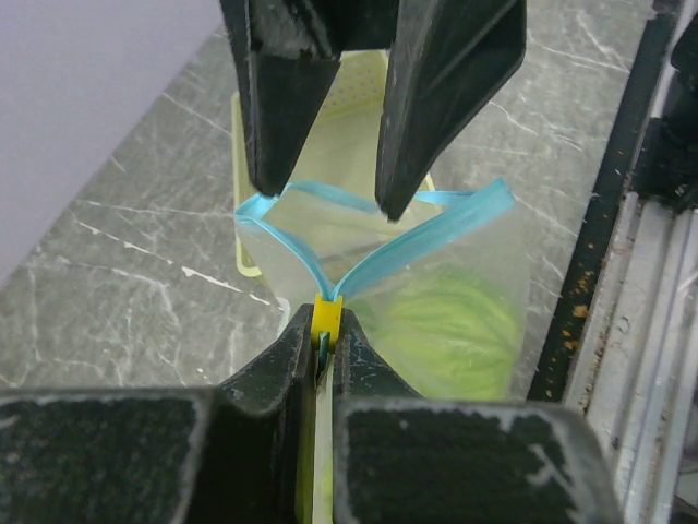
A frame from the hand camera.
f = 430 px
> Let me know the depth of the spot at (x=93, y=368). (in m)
0.513
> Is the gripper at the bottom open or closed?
Its jaws are closed, with a small item pinched between the tips.
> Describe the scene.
A clear zip bag with a blue zipper and something leafy and light green inside is in front of black gripper jaws, with another pair of black fingers above it. Behind it are a pale yellow-green basket and a grey surface with white marble-like veins. Metal rails with a dark edge run along the right side, and a plain pale surface fills the upper left corner.
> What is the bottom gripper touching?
It is gripping the yellow slider on the blue zipper of a clear bag.
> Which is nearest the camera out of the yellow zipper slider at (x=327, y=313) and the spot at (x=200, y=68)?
yellow zipper slider at (x=327, y=313)
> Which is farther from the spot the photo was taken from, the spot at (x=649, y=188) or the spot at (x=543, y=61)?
spot at (x=543, y=61)
